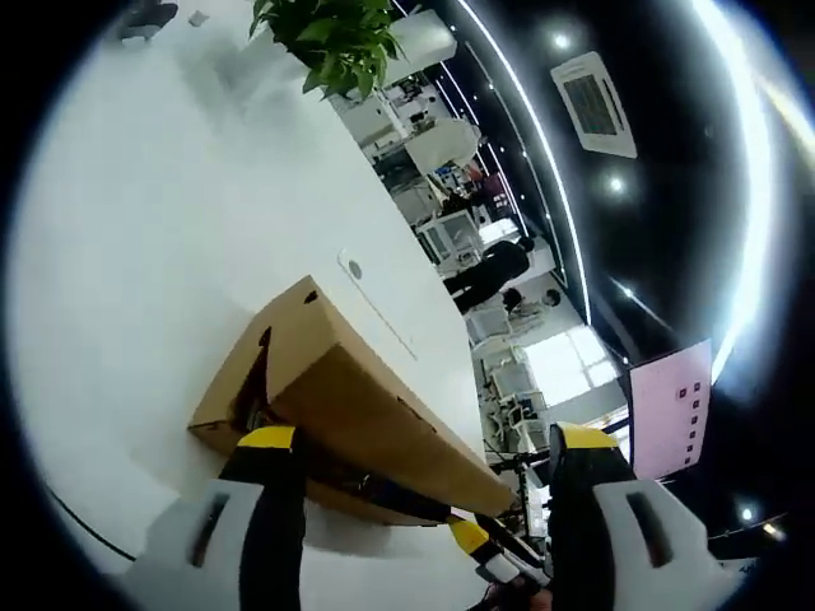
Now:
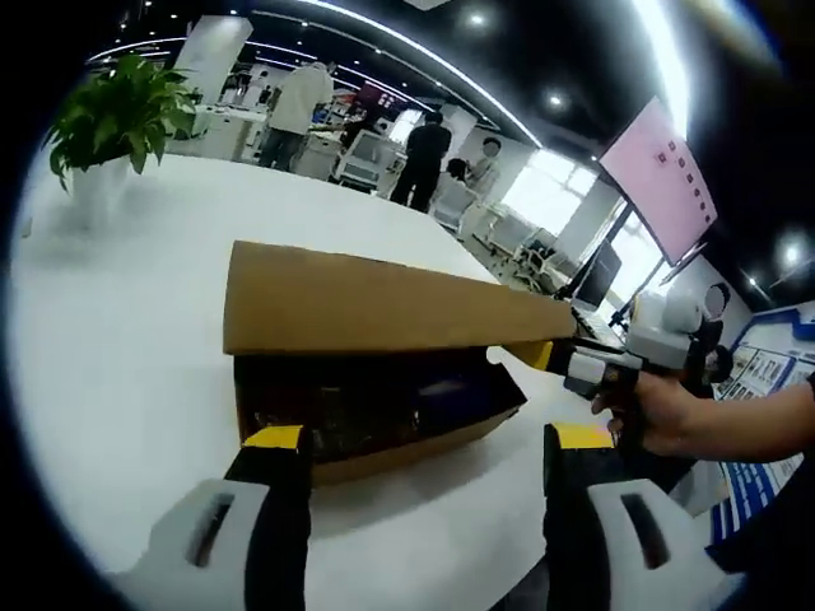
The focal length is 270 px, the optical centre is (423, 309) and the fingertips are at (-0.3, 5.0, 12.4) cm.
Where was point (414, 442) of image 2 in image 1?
[349, 494]
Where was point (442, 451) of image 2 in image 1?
[353, 513]
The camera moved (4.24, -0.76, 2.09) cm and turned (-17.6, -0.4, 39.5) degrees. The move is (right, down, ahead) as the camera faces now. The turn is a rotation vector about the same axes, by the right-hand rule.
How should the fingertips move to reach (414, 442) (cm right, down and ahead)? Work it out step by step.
Same point in image 1: (349, 494)
Lens distortion: too large to triangulate
Depth ≈ 18.5 cm
Right of the camera ≈ -0.7 cm
Down from the camera ≈ 9.9 cm
From the fingertips = (right, down, depth) − fingertips = (-0.7, 9.9, 18.5) − (-0.3, 5.0, 12.4) = (-0.4, 4.9, 6.1) cm
Between the fingers? no
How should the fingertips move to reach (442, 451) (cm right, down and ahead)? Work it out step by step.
Same point in image 1: (353, 513)
Lens distortion: too large to triangulate
Depth ≈ 27.4 cm
Right of the camera ≈ 2.2 cm
Down from the camera ≈ 16.0 cm
From the fingertips = (right, down, depth) − fingertips = (2.2, 16.0, 27.4) − (-0.3, 5.0, 12.4) = (2.5, 11.0, 15.0) cm
Between the fingers? no
